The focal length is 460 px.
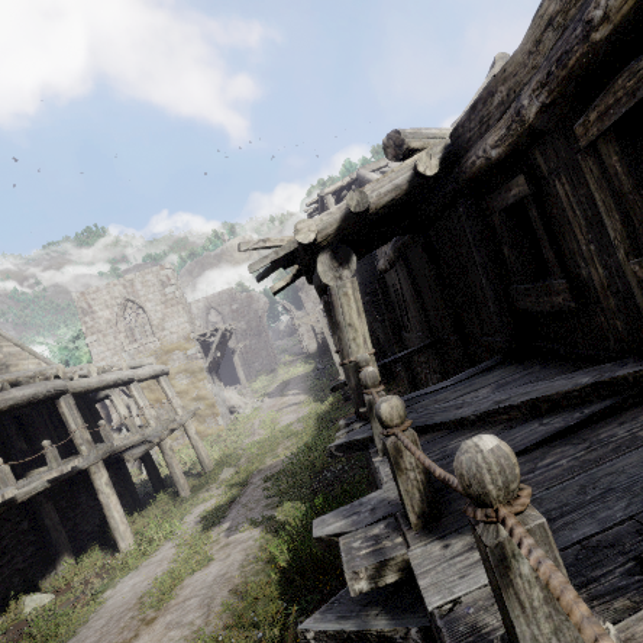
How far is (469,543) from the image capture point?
244 cm

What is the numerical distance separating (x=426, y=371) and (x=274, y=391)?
83.7ft

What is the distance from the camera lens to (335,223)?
6.11 m

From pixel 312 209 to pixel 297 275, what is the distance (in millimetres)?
18050

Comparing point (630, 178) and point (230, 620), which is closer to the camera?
point (630, 178)

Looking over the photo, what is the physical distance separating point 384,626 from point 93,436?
1773cm

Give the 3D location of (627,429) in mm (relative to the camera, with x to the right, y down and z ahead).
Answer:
(1904, 656, 2839)

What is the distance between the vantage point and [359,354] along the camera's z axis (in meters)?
6.03

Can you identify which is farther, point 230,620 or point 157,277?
point 157,277

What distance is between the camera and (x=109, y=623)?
27.5ft

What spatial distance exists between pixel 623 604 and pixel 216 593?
7451 millimetres

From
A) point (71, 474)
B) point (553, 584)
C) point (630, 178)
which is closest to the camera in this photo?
point (553, 584)

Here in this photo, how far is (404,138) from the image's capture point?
20.1 ft

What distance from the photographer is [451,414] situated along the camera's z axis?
440 centimetres

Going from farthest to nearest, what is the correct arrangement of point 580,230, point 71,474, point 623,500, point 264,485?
point 264,485 > point 71,474 > point 580,230 > point 623,500

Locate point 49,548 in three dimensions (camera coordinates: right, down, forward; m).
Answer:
(-7.45, 6.17, 13.81)

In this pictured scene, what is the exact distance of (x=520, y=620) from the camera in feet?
4.44

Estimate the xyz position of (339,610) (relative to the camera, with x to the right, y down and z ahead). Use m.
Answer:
(0.12, 1.77, 3.04)

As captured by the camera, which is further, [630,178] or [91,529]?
[91,529]

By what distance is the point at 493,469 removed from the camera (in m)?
1.39

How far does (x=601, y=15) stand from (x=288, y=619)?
7373mm

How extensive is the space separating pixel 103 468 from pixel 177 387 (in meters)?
16.3

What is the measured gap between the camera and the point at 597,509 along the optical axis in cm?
224
